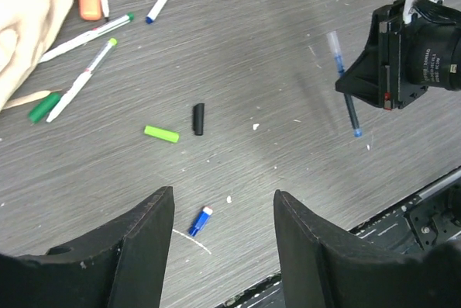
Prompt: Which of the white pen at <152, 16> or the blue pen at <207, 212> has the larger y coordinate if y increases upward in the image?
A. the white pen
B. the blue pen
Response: A

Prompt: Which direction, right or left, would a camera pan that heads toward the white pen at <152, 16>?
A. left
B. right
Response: A

